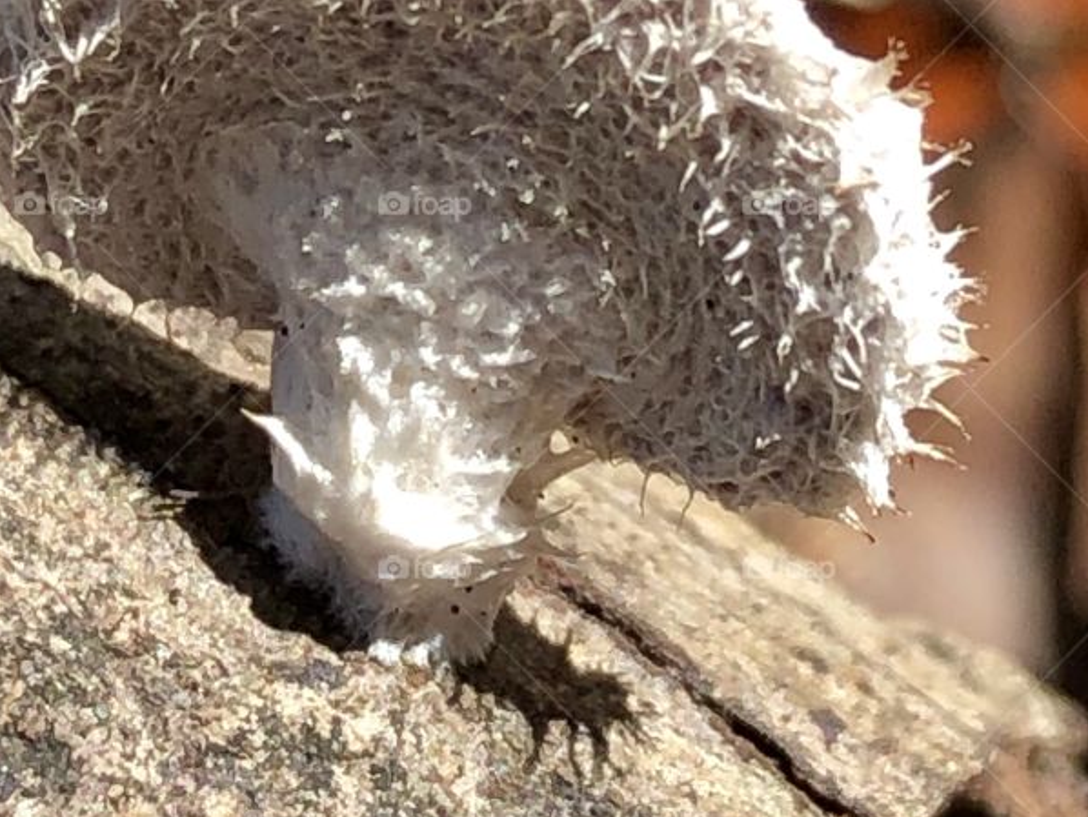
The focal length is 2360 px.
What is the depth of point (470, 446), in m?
0.047
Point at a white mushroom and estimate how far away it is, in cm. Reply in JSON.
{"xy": [468, 173], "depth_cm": 4.4}
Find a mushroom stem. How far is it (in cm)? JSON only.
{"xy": [399, 393], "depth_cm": 4.6}
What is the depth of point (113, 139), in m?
0.046
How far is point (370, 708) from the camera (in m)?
0.047
